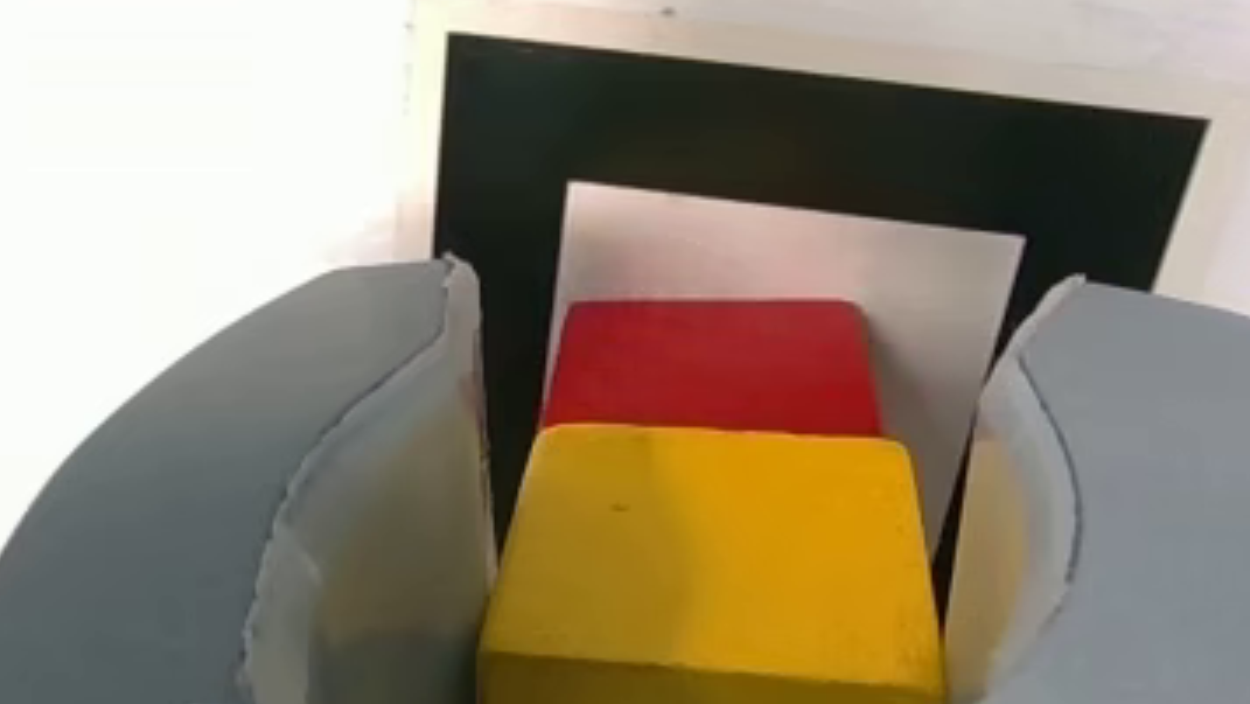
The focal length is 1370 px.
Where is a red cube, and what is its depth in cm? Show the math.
Location: (768, 366)
Opposite edges: (554, 369), (870, 369)
Size in the image = 870 - 554 = 316 px
True size ≈ 3.9 cm
Depth = focal length × true size / size in the image = 1370 × 3.9 / 316 = 16.9 cm
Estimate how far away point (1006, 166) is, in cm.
17.5
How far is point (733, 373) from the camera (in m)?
0.170
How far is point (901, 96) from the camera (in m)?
0.173
